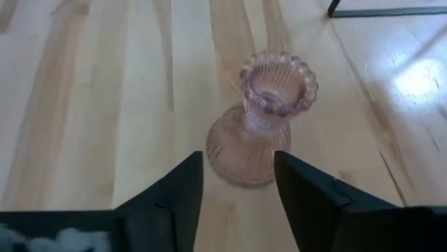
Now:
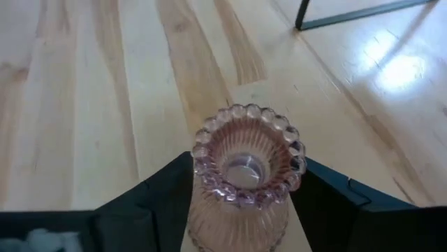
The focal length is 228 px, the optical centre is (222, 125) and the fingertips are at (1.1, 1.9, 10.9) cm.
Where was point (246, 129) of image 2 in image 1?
[277, 71]
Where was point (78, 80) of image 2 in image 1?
[130, 24]
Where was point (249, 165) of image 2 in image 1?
[275, 96]
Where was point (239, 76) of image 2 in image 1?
[269, 48]
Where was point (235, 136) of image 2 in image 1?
[268, 75]
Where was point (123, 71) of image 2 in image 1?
[169, 23]
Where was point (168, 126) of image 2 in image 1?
[203, 79]
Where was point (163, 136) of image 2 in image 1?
[197, 85]
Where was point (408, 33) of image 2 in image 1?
[432, 42]
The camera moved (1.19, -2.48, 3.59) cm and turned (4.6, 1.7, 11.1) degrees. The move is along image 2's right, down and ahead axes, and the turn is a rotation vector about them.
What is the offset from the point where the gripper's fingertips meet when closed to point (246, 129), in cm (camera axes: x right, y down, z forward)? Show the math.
In image 1: (277, 71)
Lens distortion: small
With the camera's turn undone = (277, 71) rotated by (-4.6, -1.7, -11.1) degrees = (260, 82)
Shift in y = 82 - 129 = -47 px
Pixels from centre = 82 - 125 = -43 px
Depth = (focal length · move down - pixels from centre · move ahead) / shift = (228 · (-2.48) - (-43) · 3.59) / (-47) = (-565.44 - (-154.37)) / (-47) = -411.07 / (-47) = 8.7 cm
Right of the camera = (x - centre x) · depth / focal length = (246 - 222) · 8.7 / 228 = 0.9 cm
Down from the camera = (y - centre y) · depth / focal length = (129 - 125) · 8.7 / 228 = 0.2 cm
From the fingertips = (right, down, depth) - fingertips = (0.9, 0.2, 8.7) - (1.1, 1.9, 10.9) = (-0.2, -1.7, -2.2) cm
If I closed now, would that point be between the fingertips? no
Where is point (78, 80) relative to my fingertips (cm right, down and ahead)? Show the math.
In image 1: (130, 24)
Lens distortion: small
With the camera's turn undone = (130, 24) rotated by (-4.6, -1.7, -11.1) degrees = (109, 64)
Shift in x = 109 - 78 = 31 px
Pixels from centre = 109 - 222 = -113 px
Depth = (focal length · move right - pixels from centre · move ahead) / shift = (228 · 1.19 - (-113) · 3.59) / 31 = (271.32 - (-405.67)) / 31 = 676.99 / 31 = 21.8 cm
Right of the camera = (x - centre x) · depth / focal length = (78 - 222) · 21.8 / 228 = -13.8 cm
Down from the camera = (y - centre y) · depth / focal length = (80 - 125) · 21.8 / 228 = -4.3 cm
From the fingertips = (right, down, depth) - fingertips = (-13.8, -4.3, 21.8) - (1.1, 1.9, 10.9) = (-14.9, -6.2, 10.9) cm
If I closed now, would that point be between the fingertips? no
